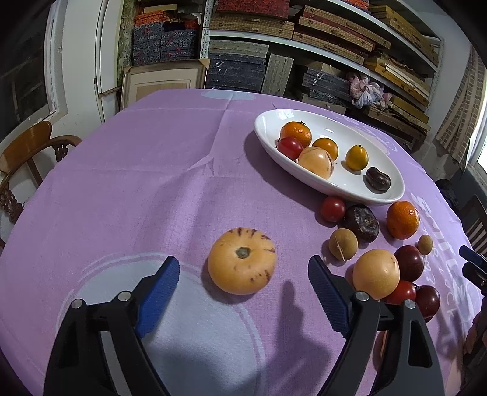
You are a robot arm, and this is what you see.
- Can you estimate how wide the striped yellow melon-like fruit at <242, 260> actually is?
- 4.2 centimetres
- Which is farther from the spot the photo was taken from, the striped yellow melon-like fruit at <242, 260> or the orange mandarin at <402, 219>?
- the orange mandarin
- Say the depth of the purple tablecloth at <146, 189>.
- 18.3 centimetres
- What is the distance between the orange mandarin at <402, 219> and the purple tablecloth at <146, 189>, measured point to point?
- 29.0 centimetres
